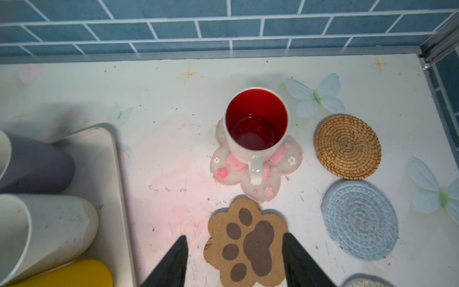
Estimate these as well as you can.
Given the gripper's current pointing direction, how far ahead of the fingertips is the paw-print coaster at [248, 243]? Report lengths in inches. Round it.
4 in

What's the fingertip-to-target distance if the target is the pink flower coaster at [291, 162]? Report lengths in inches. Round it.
8 in

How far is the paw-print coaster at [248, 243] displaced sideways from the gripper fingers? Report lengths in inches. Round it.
1 in to the right

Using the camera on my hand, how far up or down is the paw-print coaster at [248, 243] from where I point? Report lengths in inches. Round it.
6 in down

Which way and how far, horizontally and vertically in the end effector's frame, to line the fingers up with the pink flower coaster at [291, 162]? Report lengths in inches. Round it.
4 in to the right and 2 in down

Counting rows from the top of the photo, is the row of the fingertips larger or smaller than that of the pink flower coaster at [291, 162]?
larger

